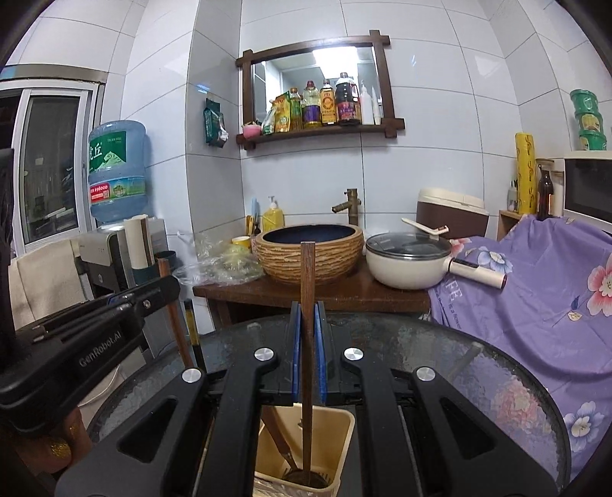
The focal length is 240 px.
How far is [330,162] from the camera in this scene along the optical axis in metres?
1.006

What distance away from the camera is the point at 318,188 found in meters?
1.050

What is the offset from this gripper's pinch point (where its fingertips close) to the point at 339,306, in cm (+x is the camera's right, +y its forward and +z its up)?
(9.3, 51.3, -13.1)

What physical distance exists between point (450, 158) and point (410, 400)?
1.102 meters

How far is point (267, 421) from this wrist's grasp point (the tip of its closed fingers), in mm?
111

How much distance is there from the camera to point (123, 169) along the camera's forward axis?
2.043ft

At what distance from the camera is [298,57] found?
89.1 centimetres

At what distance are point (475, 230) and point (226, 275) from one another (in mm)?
930

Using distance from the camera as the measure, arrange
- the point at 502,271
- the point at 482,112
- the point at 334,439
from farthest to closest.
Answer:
the point at 482,112 > the point at 502,271 > the point at 334,439

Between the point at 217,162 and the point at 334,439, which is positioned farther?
the point at 217,162

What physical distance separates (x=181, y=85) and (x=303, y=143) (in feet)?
2.007

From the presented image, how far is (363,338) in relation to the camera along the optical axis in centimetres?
46.8

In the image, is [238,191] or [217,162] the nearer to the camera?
[217,162]

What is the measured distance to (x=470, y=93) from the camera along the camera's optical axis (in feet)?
2.394

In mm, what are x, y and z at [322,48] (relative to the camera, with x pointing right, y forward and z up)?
(80, 826, 949)

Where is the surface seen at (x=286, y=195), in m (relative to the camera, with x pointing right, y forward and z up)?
(-0.092, 1.095, 0.240)

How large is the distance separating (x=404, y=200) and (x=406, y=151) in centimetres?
22.2

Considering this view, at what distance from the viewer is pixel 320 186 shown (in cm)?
104.5

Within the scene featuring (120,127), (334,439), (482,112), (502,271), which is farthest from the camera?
(482,112)

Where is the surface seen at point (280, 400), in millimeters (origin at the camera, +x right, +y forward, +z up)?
(-8, 65, -50)

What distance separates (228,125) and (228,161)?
18.8cm

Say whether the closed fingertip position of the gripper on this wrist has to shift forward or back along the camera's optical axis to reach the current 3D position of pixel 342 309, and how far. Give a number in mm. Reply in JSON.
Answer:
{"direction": "forward", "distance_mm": 512}

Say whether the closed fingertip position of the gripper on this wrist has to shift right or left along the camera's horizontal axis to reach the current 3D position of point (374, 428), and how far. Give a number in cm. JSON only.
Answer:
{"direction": "right", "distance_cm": 1.7}

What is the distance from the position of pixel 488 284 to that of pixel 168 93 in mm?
1273

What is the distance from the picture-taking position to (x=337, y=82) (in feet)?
2.656

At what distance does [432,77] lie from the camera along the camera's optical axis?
2.515ft

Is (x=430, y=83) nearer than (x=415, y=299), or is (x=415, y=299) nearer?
(x=415, y=299)
